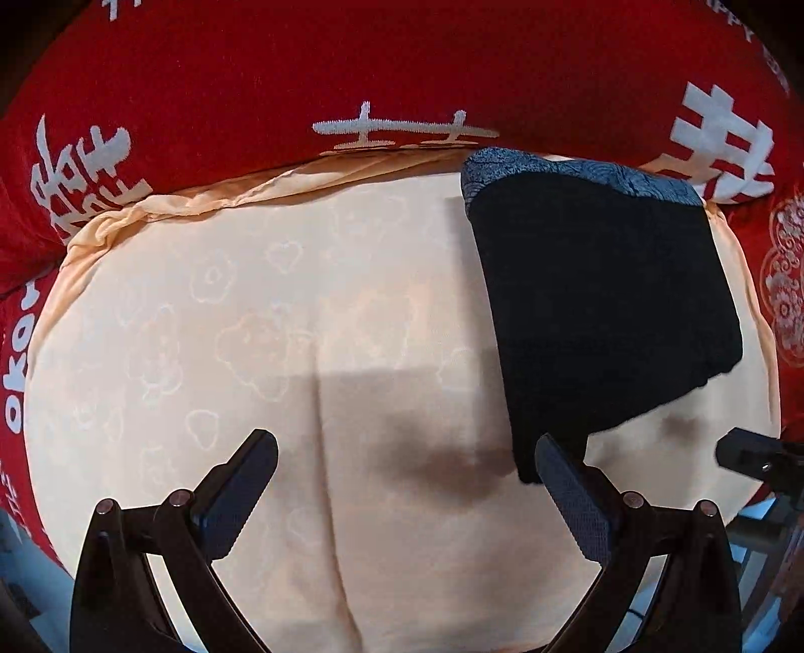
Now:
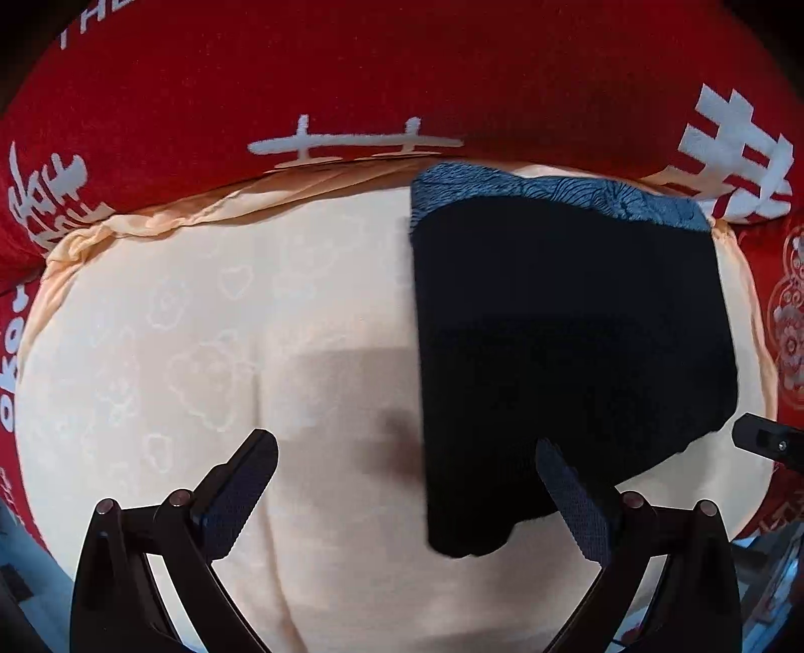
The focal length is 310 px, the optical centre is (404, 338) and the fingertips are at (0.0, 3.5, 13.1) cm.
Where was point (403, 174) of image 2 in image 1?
[442, 162]
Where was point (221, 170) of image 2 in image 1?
[275, 150]
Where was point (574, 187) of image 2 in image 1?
[594, 168]
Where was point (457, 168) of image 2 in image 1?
[503, 151]
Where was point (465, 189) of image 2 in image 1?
[515, 166]
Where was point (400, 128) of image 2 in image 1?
[449, 118]
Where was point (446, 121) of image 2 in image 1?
[485, 115]
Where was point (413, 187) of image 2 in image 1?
[466, 167]
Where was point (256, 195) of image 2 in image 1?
[308, 175]
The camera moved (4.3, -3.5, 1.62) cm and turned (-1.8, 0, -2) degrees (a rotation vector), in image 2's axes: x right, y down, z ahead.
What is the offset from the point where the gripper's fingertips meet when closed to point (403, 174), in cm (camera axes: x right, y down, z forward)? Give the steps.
Same point in image 1: (442, 162)
Lens distortion: too large to triangulate
Estimated depth ≈ 24.9 cm
Right of the camera ≈ 0.0 cm
Down from the camera ≈ -14.7 cm
Offset = (right, down, depth) - fingertips = (0.0, -14.7, 24.9) - (0.0, 3.5, 13.1) = (0.0, -18.2, 11.8) cm
Between the fingers? no
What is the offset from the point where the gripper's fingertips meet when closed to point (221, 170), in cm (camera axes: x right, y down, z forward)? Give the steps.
Same point in image 1: (275, 150)
Lens distortion: too large to triangulate
Estimated depth ≈ 18.2 cm
Right of the camera ≈ -14.1 cm
Down from the camera ≈ -13.0 cm
Offset = (right, down, depth) - fingertips = (-14.1, -13.0, 18.2) - (0.0, 3.5, 13.1) = (-14.1, -16.5, 5.1) cm
Between the fingers? no
